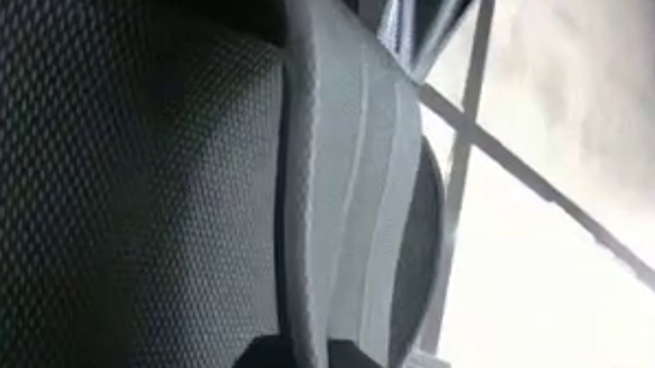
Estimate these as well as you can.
Input: Estimate the camera's range to the spot at column 3, row 152. Roughly is fine.
Output: 0.1 m
Input: Give me the depth of the spot at column 649, row 285. Roughly is fine.
Output: 3.0 m
Input: From the camera's point of view, is the spot at column 550, row 331 or the spot at column 623, row 7 farther away?
Output: the spot at column 623, row 7
